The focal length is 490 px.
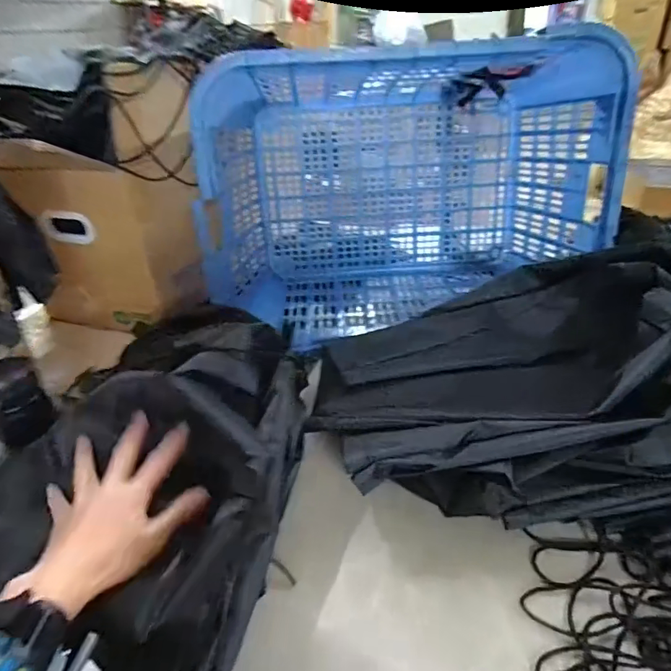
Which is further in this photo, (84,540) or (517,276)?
(517,276)

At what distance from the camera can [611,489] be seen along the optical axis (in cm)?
47.1

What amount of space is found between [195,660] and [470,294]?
0.55 metres

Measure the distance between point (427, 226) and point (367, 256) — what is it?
130 mm

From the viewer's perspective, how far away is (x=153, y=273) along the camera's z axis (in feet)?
2.57

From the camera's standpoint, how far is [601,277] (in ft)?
1.95

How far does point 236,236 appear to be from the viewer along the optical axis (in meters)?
0.82

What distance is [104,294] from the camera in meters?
0.83

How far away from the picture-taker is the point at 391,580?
455 mm

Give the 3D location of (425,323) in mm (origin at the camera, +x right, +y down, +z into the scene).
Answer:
(127, -17, 697)

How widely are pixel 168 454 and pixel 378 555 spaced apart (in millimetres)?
220

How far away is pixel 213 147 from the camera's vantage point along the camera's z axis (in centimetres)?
68.1

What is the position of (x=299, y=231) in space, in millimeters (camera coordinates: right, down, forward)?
(-69, -202, 964)

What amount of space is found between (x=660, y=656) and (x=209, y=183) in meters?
0.69

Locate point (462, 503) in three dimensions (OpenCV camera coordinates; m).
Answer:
(0.121, 0.161, 0.473)

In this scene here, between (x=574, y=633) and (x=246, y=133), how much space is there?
2.730 feet

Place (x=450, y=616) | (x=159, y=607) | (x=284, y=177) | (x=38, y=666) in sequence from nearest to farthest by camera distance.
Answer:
(x=38, y=666), (x=159, y=607), (x=450, y=616), (x=284, y=177)

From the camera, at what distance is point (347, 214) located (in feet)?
3.15

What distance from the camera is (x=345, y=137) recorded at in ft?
2.96

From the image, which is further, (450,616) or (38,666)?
(450,616)

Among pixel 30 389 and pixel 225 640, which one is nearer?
pixel 225 640

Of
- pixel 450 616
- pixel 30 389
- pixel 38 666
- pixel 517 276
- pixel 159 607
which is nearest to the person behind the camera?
pixel 38 666

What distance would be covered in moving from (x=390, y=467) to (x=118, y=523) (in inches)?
9.55
